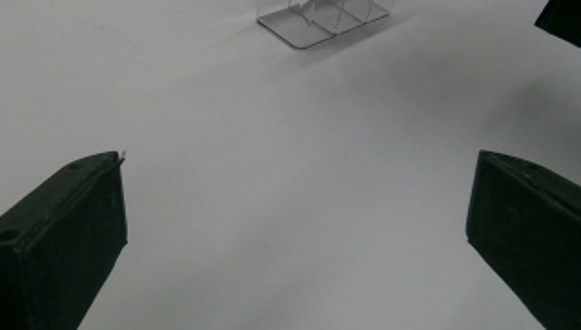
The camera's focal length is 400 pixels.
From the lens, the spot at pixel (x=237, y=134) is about 0.25m away.
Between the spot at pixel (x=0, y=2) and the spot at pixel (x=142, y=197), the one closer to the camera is the spot at pixel (x=142, y=197).
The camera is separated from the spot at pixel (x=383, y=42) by 0.35m.
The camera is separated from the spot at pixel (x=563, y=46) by 0.39m.
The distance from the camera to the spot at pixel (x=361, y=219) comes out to 0.22m.
